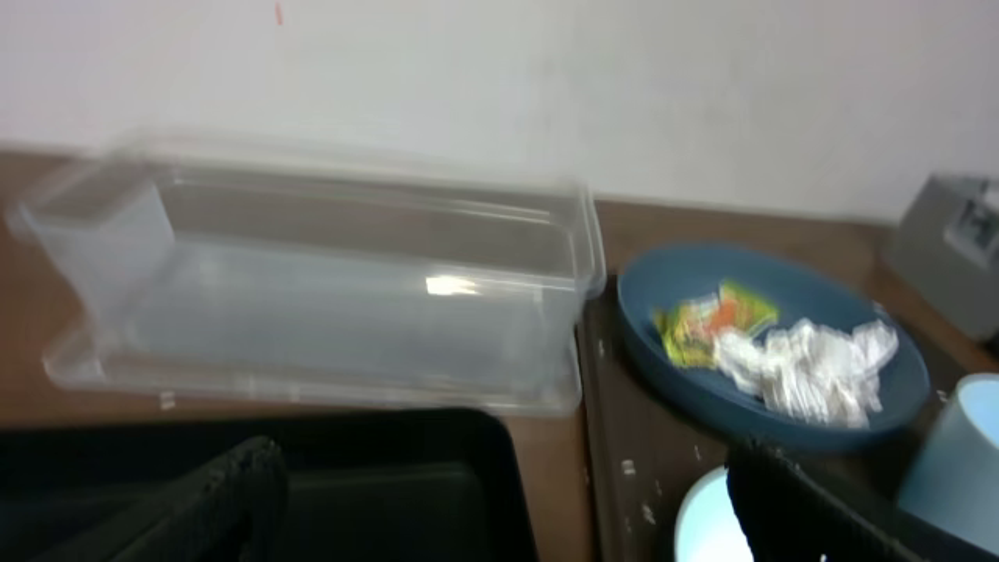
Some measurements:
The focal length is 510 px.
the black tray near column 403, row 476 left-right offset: 5.3 centimeters to the left
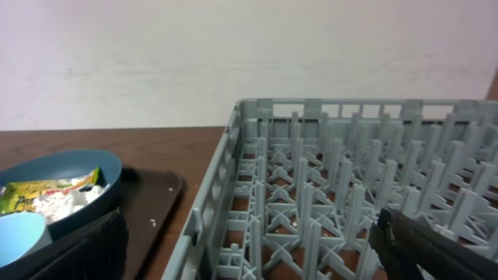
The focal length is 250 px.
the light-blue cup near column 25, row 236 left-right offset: 21.3 centimeters to the left
